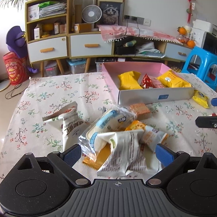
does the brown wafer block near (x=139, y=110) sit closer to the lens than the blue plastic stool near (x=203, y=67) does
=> yes
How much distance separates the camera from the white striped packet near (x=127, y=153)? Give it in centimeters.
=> 15.8 centimeters
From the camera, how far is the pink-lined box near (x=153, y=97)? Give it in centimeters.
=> 29.9 centimeters
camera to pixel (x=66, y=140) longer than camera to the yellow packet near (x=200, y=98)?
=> no
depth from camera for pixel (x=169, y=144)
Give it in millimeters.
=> 218 millimeters
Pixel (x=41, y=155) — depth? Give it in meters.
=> 0.192 meters
